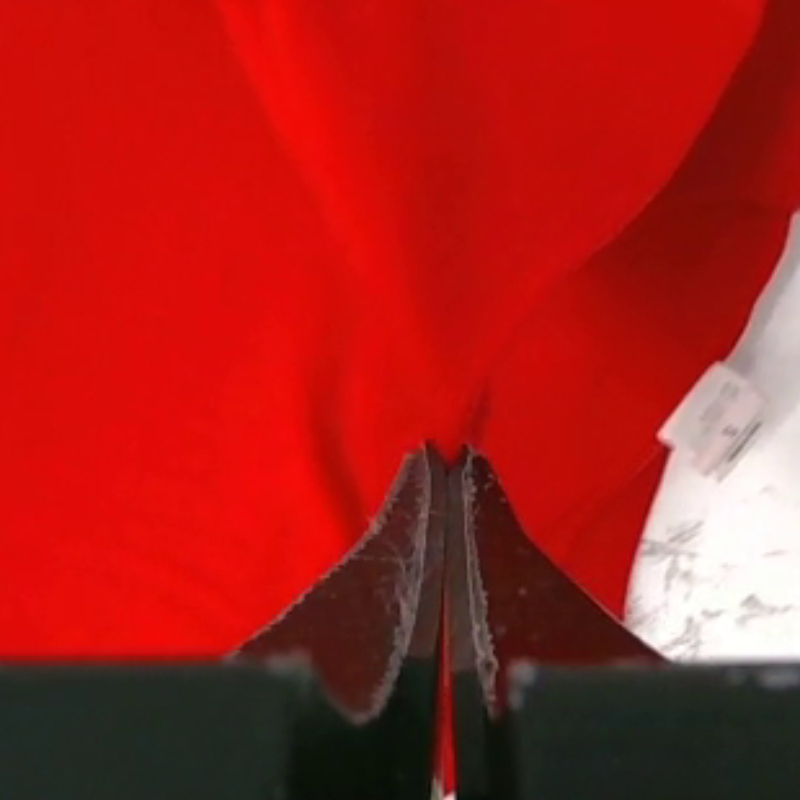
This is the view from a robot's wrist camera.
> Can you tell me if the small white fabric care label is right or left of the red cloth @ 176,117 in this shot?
right
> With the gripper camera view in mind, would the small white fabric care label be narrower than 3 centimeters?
yes
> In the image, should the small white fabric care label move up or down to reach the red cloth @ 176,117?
up
